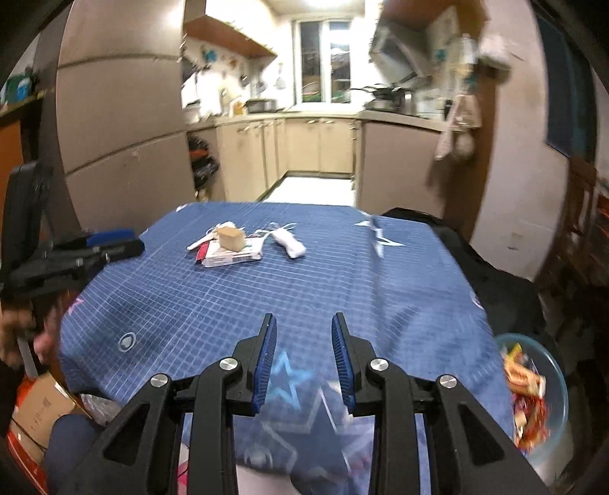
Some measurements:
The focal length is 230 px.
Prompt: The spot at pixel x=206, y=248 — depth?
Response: 421 mm.

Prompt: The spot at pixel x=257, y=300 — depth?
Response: 336 mm.

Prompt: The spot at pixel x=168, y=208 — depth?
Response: 802 mm.

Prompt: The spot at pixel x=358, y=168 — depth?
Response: 1181 mm.

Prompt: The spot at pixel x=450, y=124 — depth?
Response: 756 mm.

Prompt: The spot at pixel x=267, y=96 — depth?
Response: 2452 mm.

